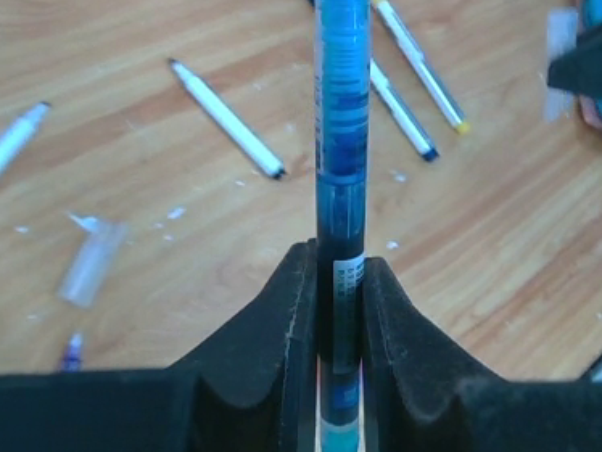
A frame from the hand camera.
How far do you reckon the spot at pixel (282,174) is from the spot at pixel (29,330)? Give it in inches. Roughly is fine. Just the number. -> 6
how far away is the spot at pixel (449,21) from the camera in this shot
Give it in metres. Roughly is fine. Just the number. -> 0.42
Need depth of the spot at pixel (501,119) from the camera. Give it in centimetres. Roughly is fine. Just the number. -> 42
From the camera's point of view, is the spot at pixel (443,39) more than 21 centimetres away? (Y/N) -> Y.
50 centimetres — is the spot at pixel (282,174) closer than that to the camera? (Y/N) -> Y.
